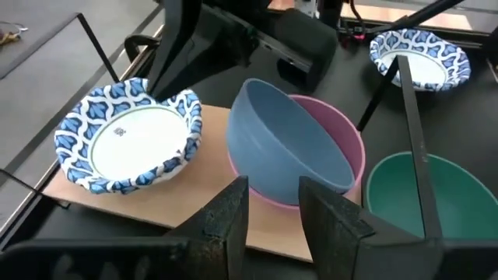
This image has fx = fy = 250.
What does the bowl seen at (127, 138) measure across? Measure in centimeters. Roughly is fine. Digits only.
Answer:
18
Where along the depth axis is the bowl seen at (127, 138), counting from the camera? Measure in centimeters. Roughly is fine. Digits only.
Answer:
36
